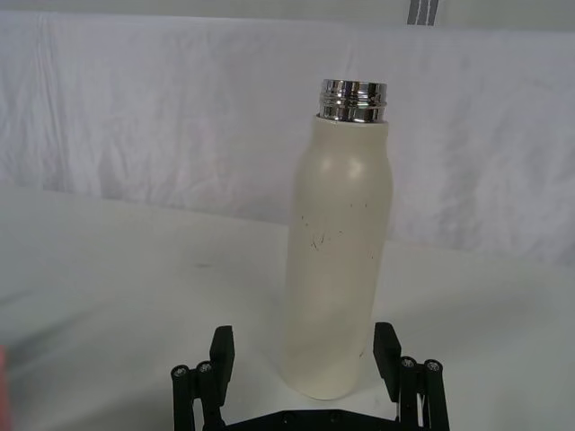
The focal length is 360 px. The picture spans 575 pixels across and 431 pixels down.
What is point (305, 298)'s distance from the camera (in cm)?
24.1

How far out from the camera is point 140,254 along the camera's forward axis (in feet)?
1.510

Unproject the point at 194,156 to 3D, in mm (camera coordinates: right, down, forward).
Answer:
(-173, -116, 637)

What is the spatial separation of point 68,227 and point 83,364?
30.1 cm

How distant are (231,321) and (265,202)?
0.320 m

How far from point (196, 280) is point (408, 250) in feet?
1.006

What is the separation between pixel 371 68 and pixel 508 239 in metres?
0.355

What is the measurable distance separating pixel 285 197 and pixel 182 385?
0.496 meters

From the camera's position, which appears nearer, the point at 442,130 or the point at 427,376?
the point at 427,376

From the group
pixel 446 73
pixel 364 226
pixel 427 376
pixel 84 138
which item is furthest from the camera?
pixel 84 138

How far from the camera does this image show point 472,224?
1.907ft

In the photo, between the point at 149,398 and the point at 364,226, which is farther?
the point at 149,398

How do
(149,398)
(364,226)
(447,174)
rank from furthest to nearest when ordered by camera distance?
(447,174) → (149,398) → (364,226)

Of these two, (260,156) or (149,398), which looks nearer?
(149,398)

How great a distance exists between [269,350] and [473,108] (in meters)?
0.451

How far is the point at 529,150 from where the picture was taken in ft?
1.720

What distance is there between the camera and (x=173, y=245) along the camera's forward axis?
0.490 meters

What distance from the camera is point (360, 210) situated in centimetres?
20.9

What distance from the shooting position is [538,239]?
0.569m

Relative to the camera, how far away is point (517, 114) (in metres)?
0.510

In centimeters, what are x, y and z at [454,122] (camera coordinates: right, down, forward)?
(24.7, -14.9, 53.0)

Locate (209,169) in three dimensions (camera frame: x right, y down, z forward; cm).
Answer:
(-14.5, -9.4, 63.9)

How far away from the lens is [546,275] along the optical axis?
0.481 m
